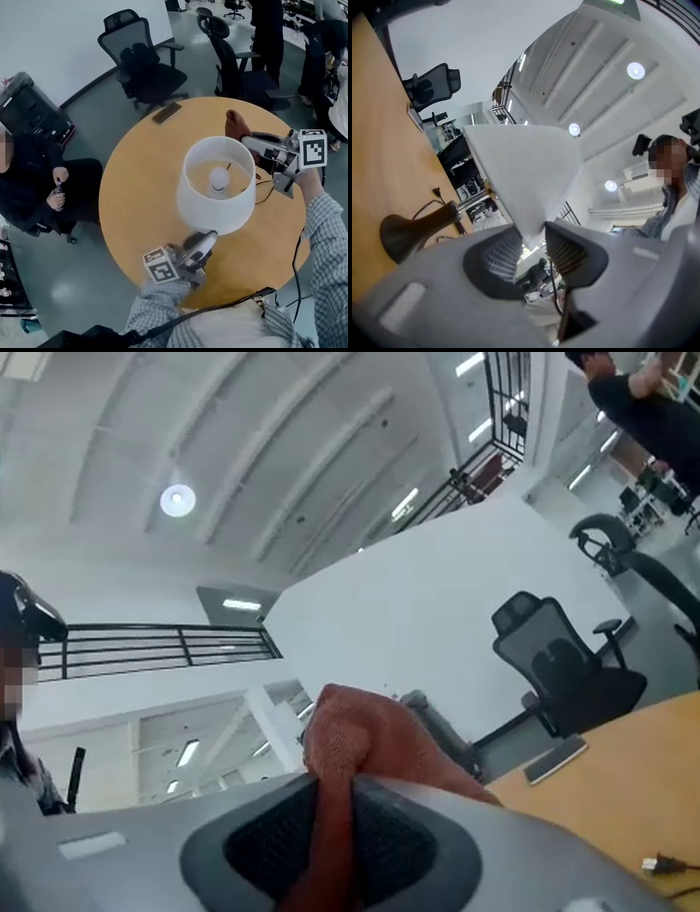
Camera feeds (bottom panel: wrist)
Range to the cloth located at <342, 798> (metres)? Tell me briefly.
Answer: 0.09 m, roughly.
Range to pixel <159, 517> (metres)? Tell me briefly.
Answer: 2.96 m, roughly.
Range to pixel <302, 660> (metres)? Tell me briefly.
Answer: 3.24 m, roughly.
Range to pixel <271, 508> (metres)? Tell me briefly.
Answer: 4.11 m, roughly.
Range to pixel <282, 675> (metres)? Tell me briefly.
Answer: 3.23 m, roughly.
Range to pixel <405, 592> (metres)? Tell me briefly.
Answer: 2.54 m, roughly.
